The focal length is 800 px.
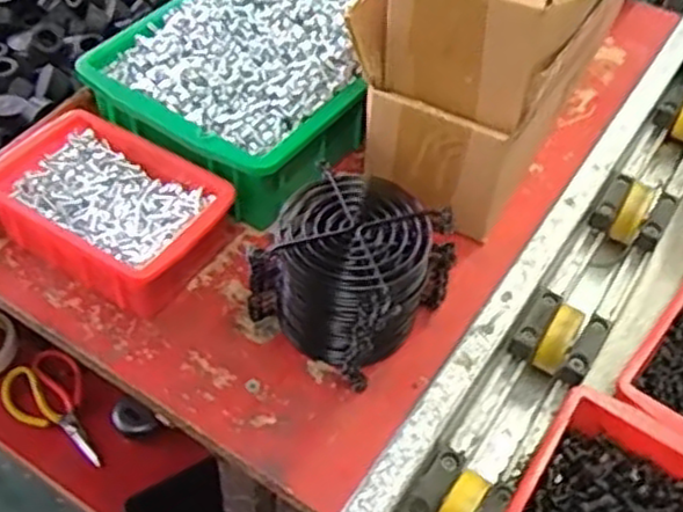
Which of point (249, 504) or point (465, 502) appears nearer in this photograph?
point (465, 502)

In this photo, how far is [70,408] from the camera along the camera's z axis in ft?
2.96

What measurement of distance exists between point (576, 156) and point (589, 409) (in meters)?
0.21

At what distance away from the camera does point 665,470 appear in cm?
48.6

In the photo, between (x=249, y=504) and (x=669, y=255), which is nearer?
(x=249, y=504)

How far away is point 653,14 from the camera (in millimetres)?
780

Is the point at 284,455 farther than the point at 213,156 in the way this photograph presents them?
No

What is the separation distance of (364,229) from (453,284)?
0.351 feet

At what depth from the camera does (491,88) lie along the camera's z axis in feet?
1.62

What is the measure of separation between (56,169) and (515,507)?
0.36 m

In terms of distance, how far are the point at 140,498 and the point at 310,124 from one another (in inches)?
19.78

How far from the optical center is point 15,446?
2.906ft

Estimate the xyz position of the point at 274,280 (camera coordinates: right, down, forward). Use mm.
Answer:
(-42, 16, 497)

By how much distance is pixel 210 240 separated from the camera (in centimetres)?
53.7

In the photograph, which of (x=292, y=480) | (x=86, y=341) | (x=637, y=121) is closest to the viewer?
(x=292, y=480)

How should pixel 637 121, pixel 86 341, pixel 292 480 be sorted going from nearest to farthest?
pixel 292 480, pixel 86 341, pixel 637 121

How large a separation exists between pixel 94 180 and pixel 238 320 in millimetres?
139

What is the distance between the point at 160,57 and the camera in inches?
22.39

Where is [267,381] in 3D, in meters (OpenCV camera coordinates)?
(-0.045, 0.076, 0.478)

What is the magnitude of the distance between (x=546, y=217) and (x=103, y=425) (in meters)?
0.58

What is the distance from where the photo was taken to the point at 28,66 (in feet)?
2.00

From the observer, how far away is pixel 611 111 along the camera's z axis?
2.159ft

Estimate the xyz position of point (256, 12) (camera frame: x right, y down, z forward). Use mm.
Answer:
(-63, -182, 591)
